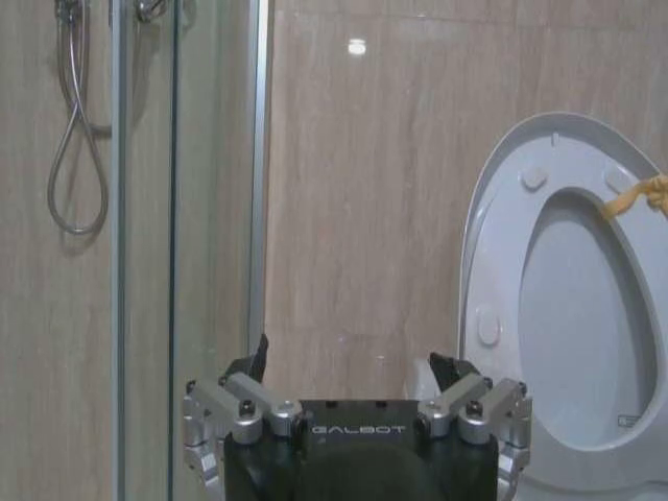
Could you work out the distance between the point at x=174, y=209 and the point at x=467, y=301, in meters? roughly 0.424 m
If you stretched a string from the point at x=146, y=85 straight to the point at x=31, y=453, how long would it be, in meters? ~0.816 m
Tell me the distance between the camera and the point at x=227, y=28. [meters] It's 0.632 m away.
